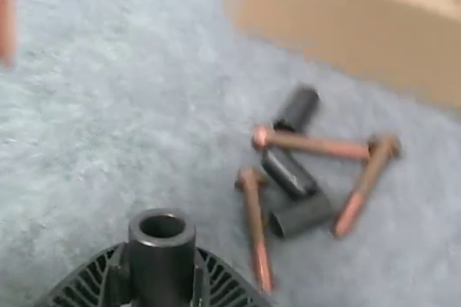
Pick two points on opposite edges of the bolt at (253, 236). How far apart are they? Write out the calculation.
Physical size ≈ 6.7 cm
Opposite edges: (250, 167), (255, 276)
Size in the image = sqrt((255 - 250)^2 + (276 - 167)^2) = 109 px
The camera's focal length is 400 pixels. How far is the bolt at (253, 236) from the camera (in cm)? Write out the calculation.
Distance from the camera = focal length * physical size / size in the image = 400 * 6.7 / 109 = 24.6 cm
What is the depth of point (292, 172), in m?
0.246
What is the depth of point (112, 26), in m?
0.337
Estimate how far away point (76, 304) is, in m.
0.097
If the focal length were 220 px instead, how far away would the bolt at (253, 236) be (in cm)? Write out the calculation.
Distance from the camera = focal length * physical size / size in the image = 220 * 6.7 / 109 = 13.5 cm
